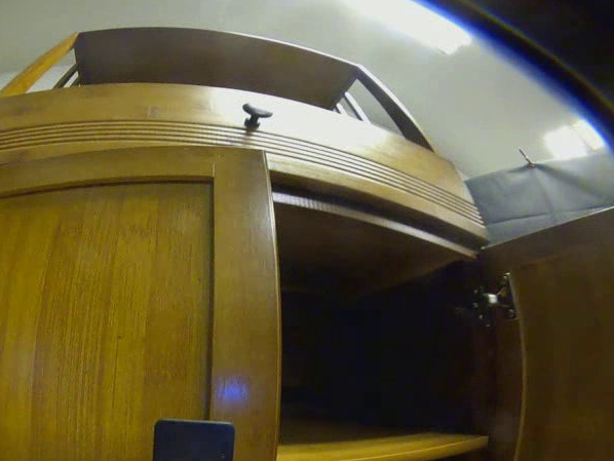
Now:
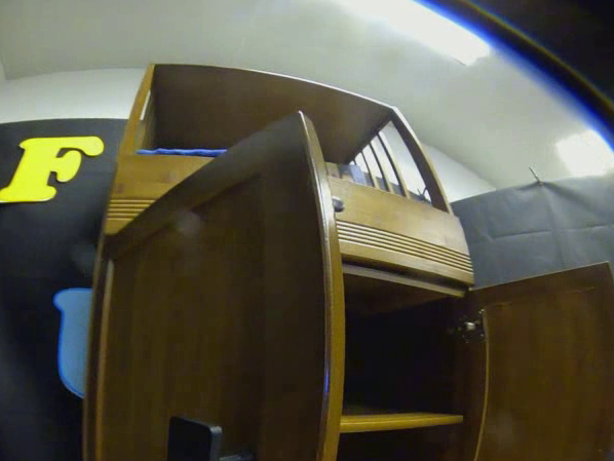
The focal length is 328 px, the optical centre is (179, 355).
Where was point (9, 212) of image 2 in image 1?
out of view
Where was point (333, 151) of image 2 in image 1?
hidden
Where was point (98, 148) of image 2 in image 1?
hidden
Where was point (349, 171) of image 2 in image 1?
hidden
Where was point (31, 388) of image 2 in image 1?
out of view
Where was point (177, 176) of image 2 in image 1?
[35, 104]
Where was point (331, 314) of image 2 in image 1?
moved
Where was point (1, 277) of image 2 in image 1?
out of view
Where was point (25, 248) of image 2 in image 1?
out of view
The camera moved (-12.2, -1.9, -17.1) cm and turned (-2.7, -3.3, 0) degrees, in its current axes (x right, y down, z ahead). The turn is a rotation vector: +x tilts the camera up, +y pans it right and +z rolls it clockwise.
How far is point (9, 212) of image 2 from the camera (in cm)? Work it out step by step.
In image 1: out of view, so can't triangulate
Estimated depth ≈ 74.8 cm
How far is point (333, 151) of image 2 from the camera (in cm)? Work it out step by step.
In image 1: hidden, so can't triangulate
Estimated depth ≈ 68.8 cm
